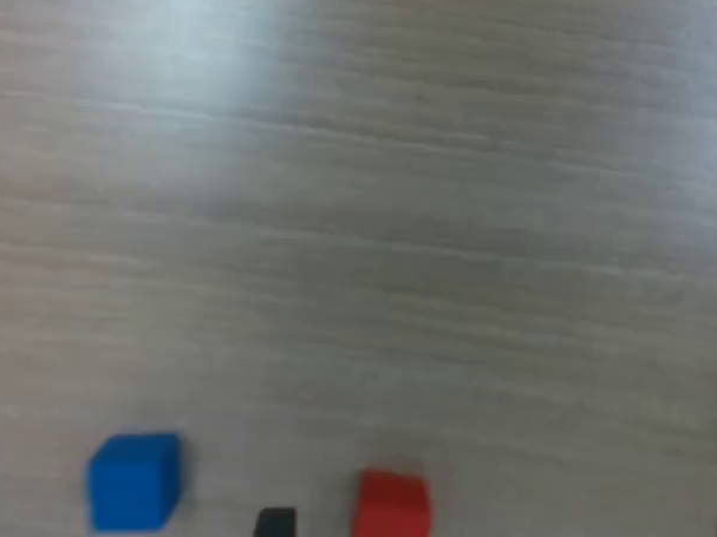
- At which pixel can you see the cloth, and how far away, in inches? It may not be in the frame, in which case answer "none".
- none
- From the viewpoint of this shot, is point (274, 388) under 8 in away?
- Nope
